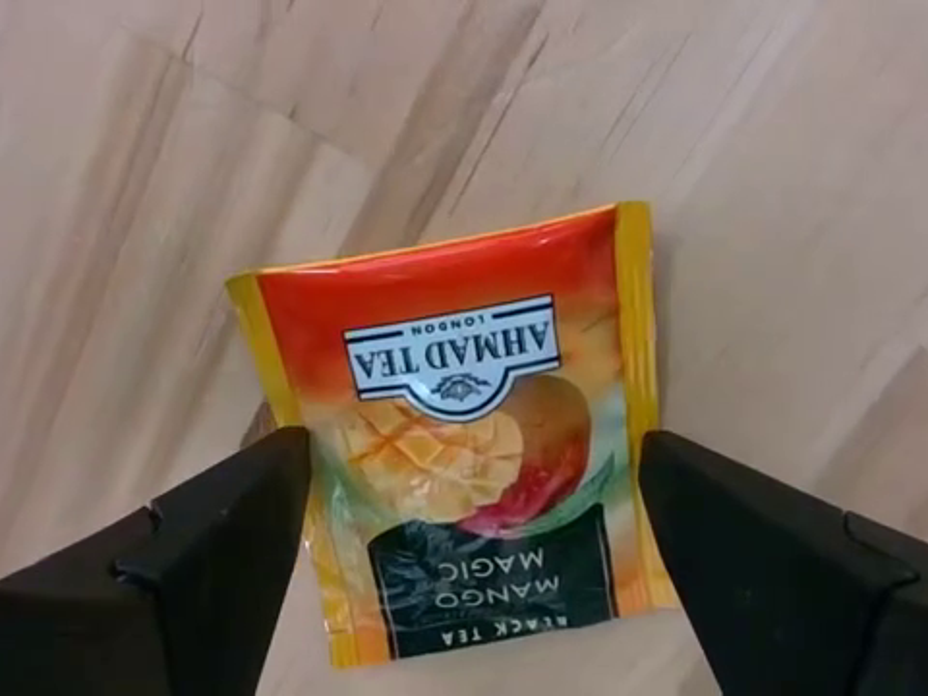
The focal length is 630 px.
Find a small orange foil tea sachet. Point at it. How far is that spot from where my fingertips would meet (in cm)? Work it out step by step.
Where the fingertips would meet: at (488, 462), depth ≈ 11.0 cm
Small orange foil tea sachet: at (453, 354), depth ≈ 9.4 cm
Ahead = object depth - fingertip depth = 9.4 - 11.0 = -1.6 cm
Right of the fingertips ≈ -0.7 cm
Down from the fingertips ≈ -1.9 cm
Straight-line distance = sqrt(ahead^2 + right^2 + down^2) = sqrt((-1.6)^2 + (-0.7)^2 + (-1.9)^2) = 2.6 cm
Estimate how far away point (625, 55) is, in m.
0.085
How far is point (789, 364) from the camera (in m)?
0.099
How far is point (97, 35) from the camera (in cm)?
8.2
